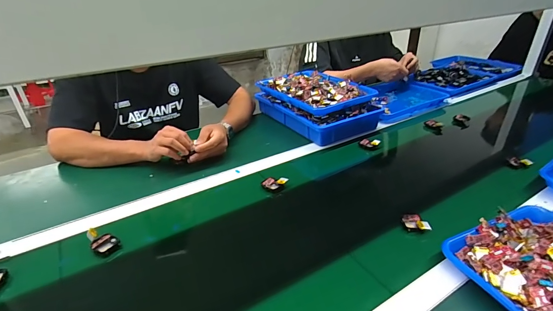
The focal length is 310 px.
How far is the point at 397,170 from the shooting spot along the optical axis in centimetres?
148.6

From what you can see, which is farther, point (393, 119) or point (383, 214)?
point (383, 214)

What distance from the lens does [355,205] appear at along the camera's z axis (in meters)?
1.549

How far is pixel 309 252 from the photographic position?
1498 mm

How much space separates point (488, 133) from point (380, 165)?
2.124 feet

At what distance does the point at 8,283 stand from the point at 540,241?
80.6 cm

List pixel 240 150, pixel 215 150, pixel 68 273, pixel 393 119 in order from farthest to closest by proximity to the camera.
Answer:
pixel 393 119 > pixel 240 150 > pixel 215 150 > pixel 68 273

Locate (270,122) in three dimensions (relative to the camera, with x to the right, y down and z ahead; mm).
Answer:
(-20, -107, 1016)

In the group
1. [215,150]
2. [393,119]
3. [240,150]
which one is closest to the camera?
[215,150]

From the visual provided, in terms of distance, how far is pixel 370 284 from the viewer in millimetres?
465

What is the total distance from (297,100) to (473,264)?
57.5cm

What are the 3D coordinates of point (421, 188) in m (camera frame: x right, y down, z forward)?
(0.658, 0.149, 1.403)

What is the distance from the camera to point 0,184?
705mm

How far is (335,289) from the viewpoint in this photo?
0.452m

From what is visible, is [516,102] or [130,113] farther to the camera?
[516,102]

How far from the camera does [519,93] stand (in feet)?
4.617

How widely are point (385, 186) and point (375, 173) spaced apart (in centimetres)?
8.1

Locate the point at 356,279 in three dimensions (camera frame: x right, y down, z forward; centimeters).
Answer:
(12.1, 18.7, 46.9)

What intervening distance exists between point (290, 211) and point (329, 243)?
252 millimetres

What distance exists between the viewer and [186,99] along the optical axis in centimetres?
101.1

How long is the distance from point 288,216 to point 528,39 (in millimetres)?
1324

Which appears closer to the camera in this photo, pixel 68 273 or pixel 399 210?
pixel 68 273

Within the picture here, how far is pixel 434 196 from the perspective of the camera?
1355mm
